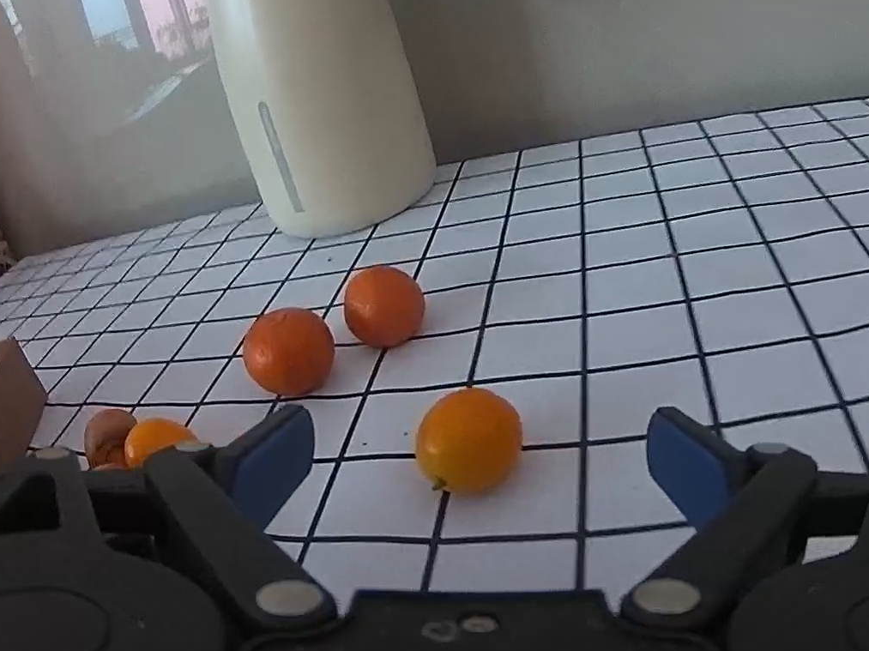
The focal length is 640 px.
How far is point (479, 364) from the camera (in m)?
0.27
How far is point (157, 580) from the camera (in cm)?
5.4
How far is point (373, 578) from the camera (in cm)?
18.2
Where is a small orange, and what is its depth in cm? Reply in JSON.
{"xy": [383, 303], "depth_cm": 28.6}
